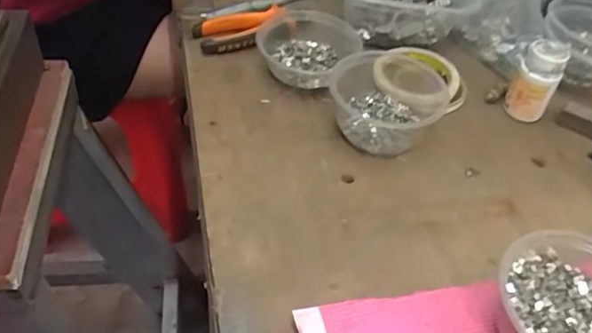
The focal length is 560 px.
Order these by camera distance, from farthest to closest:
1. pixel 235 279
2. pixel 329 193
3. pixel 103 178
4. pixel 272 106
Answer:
1. pixel 103 178
2. pixel 272 106
3. pixel 329 193
4. pixel 235 279

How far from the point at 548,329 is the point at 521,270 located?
47 millimetres

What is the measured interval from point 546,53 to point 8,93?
1.872 ft

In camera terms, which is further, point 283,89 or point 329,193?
point 283,89

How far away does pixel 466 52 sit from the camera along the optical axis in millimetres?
696

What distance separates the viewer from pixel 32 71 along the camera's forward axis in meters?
0.633

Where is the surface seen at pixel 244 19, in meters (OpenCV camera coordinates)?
(-0.061, -0.173, 0.660)

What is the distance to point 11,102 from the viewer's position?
1.992 feet

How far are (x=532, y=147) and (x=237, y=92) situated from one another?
32.2 centimetres

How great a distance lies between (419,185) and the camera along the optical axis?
0.539 m

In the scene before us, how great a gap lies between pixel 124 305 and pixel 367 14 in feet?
2.633

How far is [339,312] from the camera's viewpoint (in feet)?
1.408

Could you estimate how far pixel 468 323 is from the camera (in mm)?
436

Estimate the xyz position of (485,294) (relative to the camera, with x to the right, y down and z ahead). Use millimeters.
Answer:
(152, 102, 451)

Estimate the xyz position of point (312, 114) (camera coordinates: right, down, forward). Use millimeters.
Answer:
(18, -56, 606)

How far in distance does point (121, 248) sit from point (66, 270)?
0.468 feet

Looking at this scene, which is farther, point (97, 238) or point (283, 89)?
point (97, 238)

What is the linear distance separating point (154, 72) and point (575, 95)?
62.5 centimetres

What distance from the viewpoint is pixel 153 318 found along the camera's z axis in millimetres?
1176

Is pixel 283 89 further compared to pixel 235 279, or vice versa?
pixel 283 89

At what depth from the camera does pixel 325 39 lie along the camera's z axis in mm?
662

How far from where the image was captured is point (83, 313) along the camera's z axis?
1143 mm

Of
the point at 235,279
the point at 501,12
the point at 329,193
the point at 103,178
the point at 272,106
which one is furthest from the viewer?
the point at 103,178
